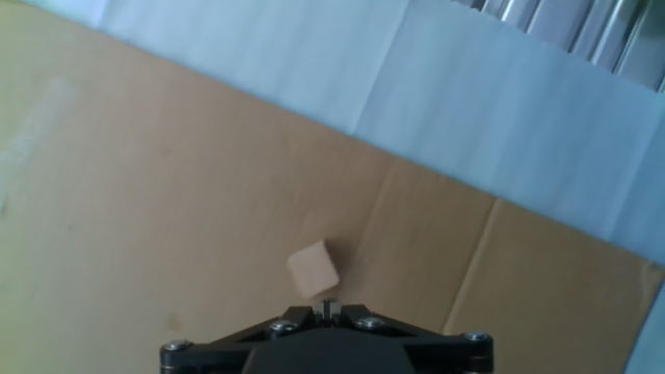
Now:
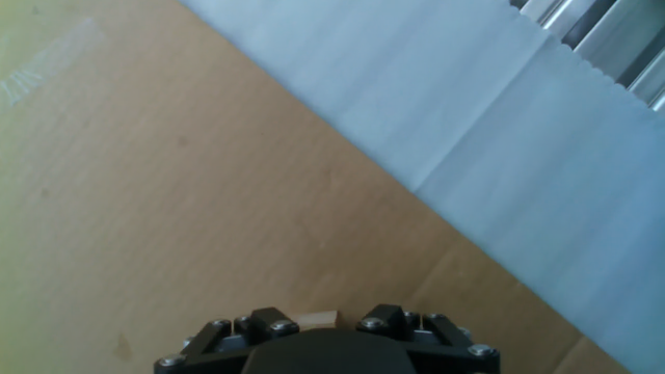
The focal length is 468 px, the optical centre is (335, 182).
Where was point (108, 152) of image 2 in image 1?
[110, 178]
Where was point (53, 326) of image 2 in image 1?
[116, 321]
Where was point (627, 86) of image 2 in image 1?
[480, 9]
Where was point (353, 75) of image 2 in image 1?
[280, 61]
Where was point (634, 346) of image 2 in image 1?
[535, 193]
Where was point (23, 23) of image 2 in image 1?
[2, 98]
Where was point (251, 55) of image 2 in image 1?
[196, 69]
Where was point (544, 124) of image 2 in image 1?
[430, 55]
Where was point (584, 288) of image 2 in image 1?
[490, 164]
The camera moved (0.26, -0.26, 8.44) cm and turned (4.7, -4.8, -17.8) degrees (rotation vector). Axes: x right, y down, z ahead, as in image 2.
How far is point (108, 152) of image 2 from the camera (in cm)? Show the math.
Same point in image 1: (110, 178)
Lens distortion: small
With the camera's turn undone = (110, 178) rotated by (-4.7, 4.8, 17.8) degrees = (162, 155)
Disparity in x = 162 − 108 = 54 px
Pixels from centre = 162 − 335 = -173 px
Depth = (focal length × move right − pixels from centre × move ahead) / disparity = (468 × 0.26 − (-173) × 8.44) / 54 = (121.68 − (-1460.12)) / 54 = 1581.8 / 54 = 29.3 cm
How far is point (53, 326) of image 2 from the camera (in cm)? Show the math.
Same point in image 1: (116, 321)
Lens distortion: small
With the camera's turn undone = (116, 321) rotated by (-4.7, 4.8, 17.8) degrees = (121, 290)
Disparity in x = 121 − 53 = 68 px
Pixels from centre = 121 − 335 = -214 px
Depth = (focal length × move right − pixels from centre × move ahead) / disparity = (468 × 0.26 − (-214) × 8.44) / 68 = (121.68 − (-1806.16)) / 68 = 1927.84 / 68 = 28.4 cm
